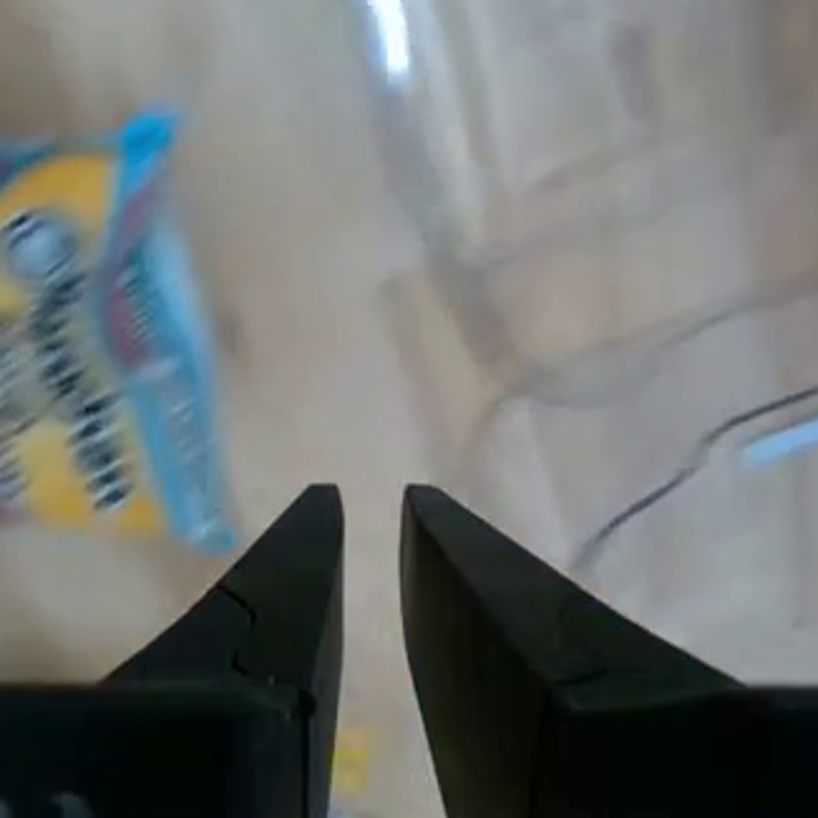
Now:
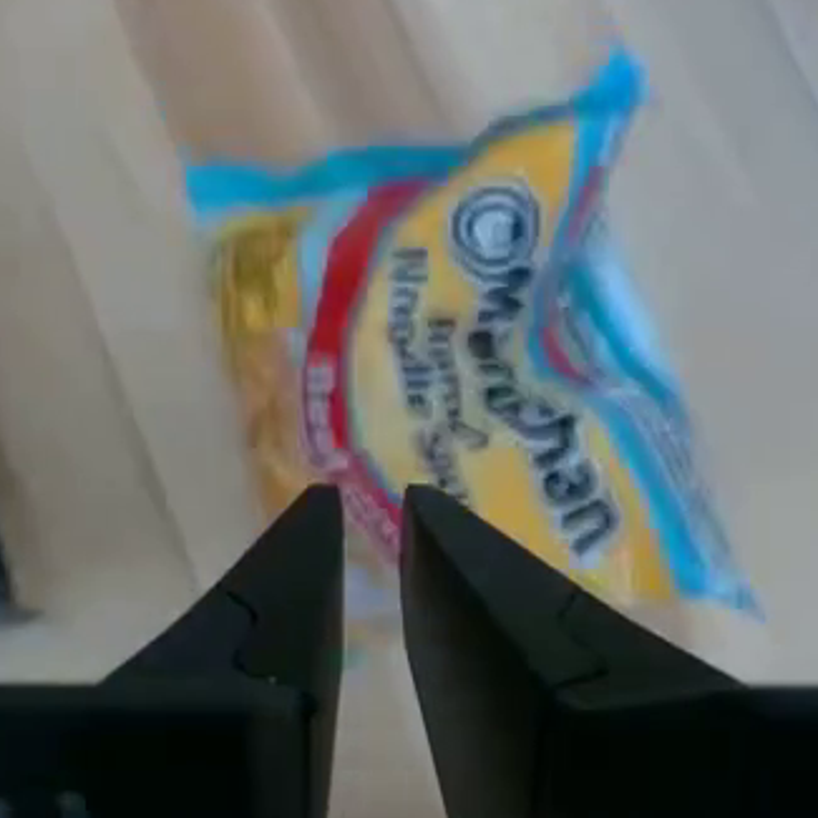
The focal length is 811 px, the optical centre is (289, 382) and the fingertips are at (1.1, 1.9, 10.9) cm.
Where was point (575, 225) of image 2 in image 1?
[122, 234]
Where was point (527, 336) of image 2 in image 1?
[88, 314]
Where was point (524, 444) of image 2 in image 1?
[69, 419]
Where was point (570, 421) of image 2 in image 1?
[107, 400]
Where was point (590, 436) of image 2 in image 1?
[121, 414]
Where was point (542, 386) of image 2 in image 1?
[95, 363]
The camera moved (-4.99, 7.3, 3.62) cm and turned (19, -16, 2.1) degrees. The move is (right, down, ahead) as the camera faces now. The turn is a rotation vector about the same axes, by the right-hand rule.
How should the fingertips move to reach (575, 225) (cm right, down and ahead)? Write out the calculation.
In image 1: (122, 234)
Lens distortion: small
With the camera's turn undone = (122, 234) rotated by (-19, 16, -2.1) degrees = (353, 509)
Parallax in y = 509 − 225 = 284 px
Pixels from centre = 509 − 382 = 127 px
Depth = (focal length × move down − pixels from centre × move ahead) ÷ parallax = (811 × 7.3 − 127 × 3.62) ÷ 284 = (5920.3 − 459.74) ÷ 284 = 5460.56 ÷ 284 = 19.2 cm
Right of the camera = (x − centre x) × depth ÷ focal length = (575 − 289) × 19.2 ÷ 811 = 6.8 cm
Down from the camera = (y − centre y) × depth ÷ focal length = (225 − 382) × 19.2 ÷ 811 = -3.7 cm
From the fingertips = (right, down, depth) − fingertips = (6.8, -3.7, 19.2) − (1.1, 1.9, 10.9) = (5.7, -5.6, 8.3) cm
Would closing now pinch that exact spot? no
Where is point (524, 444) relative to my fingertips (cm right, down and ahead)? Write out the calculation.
In image 1: (69, 419)
Lens distortion: small
With the camera's turn undone = (69, 419) rotated by (-19, 16, -2.1) degrees = (302, 703)
Parallax in y = 703 − 444 = 259 px
Pixels from centre = 703 − 382 = 321 px
Depth = (focal length × move down − pixels from centre × move ahead) ÷ parallax = (811 × 7.3 − 321 × 3.62) ÷ 259 = (5920.3 − 1162.02) ÷ 259 = 4758.28 ÷ 259 = 18.4 cm
Right of the camera = (x − centre x) × depth ÷ focal length = (524 − 289) × 18.4 ÷ 811 = 5.3 cm
Down from the camera = (y − centre y) × depth ÷ focal length = (444 − 382) × 18.4 ÷ 811 = 1.4 cm
From the fingertips = (right, down, depth) − fingertips = (5.3, 1.4, 18.4) − (1.1, 1.9, 10.9) = (4.2, -0.5, 7.5) cm
Would closing now pinch that exact spot? no
